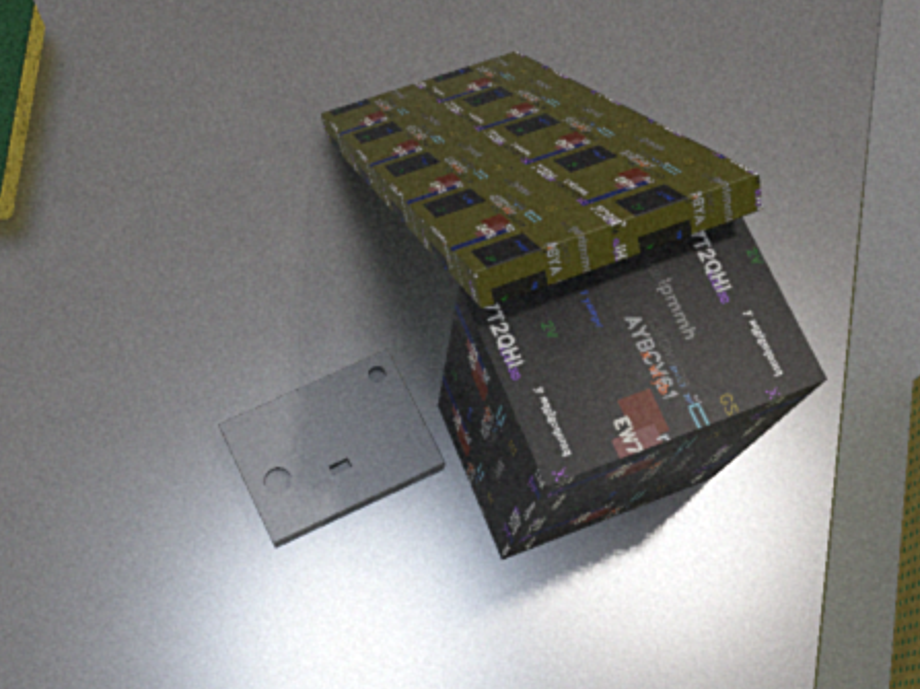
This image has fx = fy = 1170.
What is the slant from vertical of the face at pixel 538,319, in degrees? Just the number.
90
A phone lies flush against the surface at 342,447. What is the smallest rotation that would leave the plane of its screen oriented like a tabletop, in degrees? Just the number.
1
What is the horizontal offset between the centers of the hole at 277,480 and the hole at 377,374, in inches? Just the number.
2.6
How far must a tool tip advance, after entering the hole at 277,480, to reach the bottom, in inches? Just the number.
0.2
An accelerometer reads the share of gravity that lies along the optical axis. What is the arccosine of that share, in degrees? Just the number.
21
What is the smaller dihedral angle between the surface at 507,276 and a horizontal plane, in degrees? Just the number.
47
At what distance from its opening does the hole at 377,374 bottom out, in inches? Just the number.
0.3
